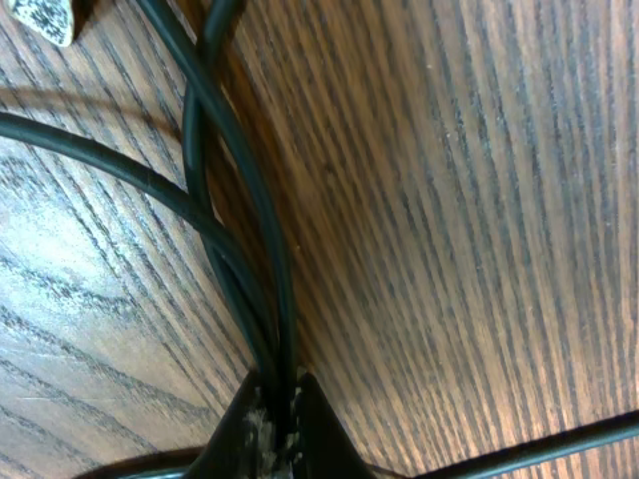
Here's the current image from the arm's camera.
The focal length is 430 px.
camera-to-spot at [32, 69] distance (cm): 6.2
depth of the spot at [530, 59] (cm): 7.0
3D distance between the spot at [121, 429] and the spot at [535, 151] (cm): 10.3
